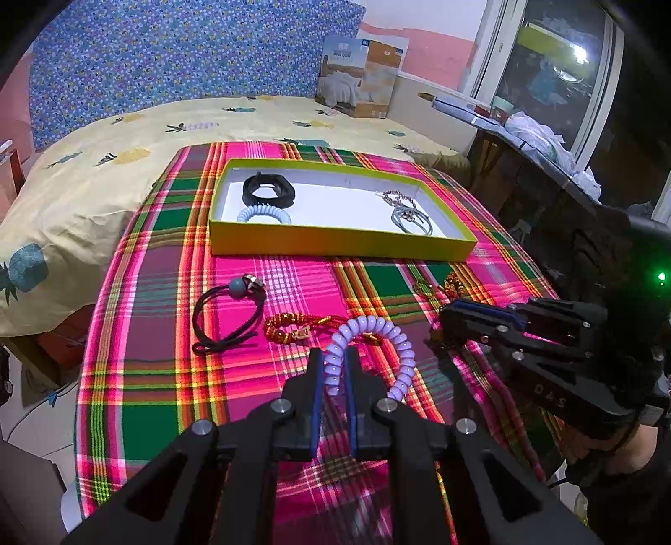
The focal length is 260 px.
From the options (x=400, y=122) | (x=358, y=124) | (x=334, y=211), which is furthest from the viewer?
(x=400, y=122)

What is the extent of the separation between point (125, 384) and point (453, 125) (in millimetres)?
1609

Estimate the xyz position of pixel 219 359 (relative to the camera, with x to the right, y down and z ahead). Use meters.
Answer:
(-0.070, 0.044, 0.145)

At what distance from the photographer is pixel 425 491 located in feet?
0.134

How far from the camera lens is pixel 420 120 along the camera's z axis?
4.104 feet

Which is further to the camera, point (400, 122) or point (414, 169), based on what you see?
point (400, 122)

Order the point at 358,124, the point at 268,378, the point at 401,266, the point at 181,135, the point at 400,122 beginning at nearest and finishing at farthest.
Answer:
the point at 268,378 → the point at 401,266 → the point at 181,135 → the point at 358,124 → the point at 400,122

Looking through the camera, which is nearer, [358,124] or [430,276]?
[430,276]

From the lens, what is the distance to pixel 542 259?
0.614m

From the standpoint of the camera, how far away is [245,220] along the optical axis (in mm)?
233

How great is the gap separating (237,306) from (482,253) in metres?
0.320

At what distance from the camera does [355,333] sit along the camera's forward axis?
5.29 inches

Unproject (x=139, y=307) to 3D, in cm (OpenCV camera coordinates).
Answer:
(-13.9, 1.4, 14.9)

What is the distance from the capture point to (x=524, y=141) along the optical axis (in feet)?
1.490

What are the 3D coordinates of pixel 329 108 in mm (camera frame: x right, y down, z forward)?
(-16, -1072, 1273)

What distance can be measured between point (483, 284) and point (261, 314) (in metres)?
0.248

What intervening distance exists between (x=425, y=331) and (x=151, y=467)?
0.200m

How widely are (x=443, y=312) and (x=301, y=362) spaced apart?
0.337ft

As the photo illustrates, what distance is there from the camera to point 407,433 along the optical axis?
0.062 metres

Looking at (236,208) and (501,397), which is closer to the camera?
(501,397)

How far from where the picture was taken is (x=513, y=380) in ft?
0.335

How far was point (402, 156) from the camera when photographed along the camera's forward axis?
2.689 ft

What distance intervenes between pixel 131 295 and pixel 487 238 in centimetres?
46.3
